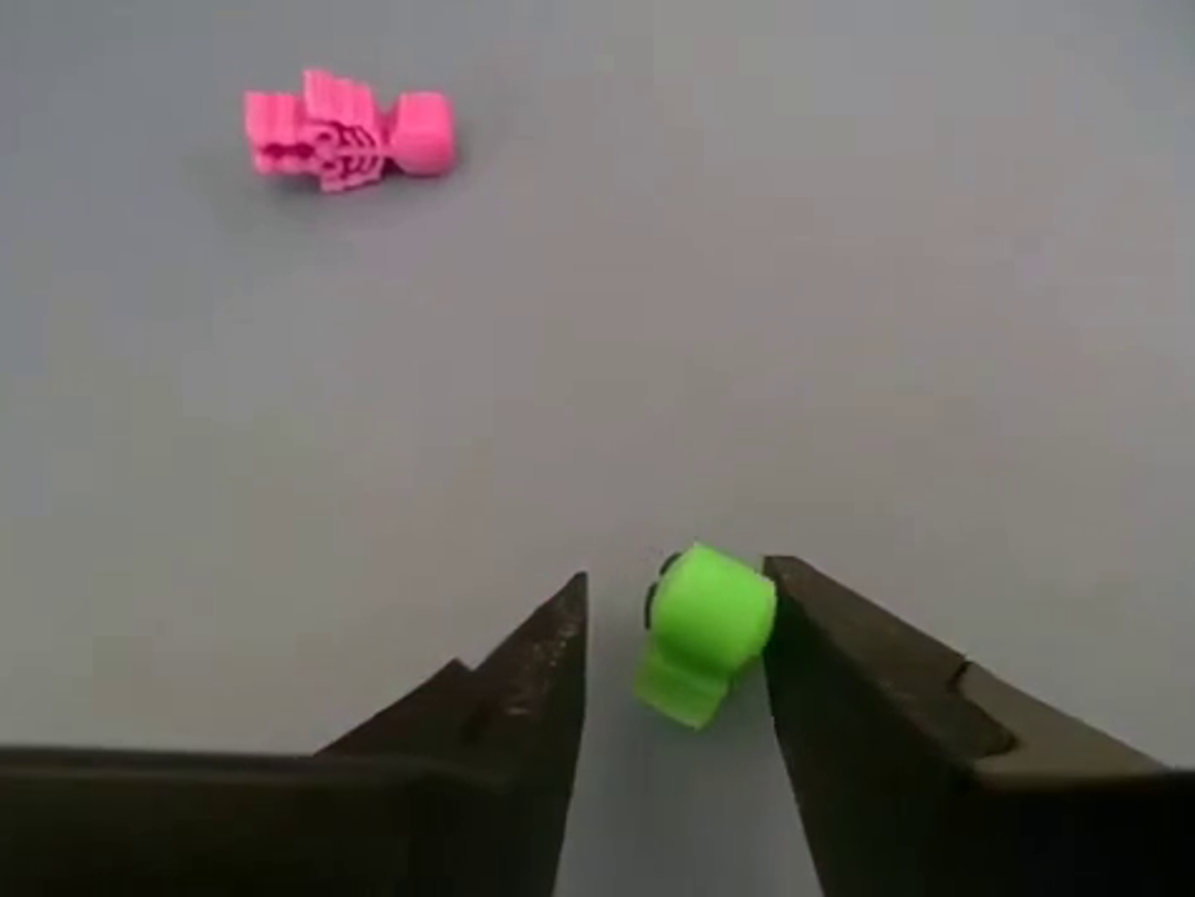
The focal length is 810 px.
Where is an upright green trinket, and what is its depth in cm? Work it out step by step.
Position in the image: (705, 632)
Edges: (646, 605), (750, 665)
Apparent size = √((750 - 646)² + (665 - 605)²) = 120 px
True size ≈ 1.3 cm
Distance from the camera = focal length × true size / apparent size = 810 × 1.3 / 120 = 8.8 cm
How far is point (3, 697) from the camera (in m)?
0.11
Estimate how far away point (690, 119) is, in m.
0.15
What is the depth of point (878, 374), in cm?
12.8
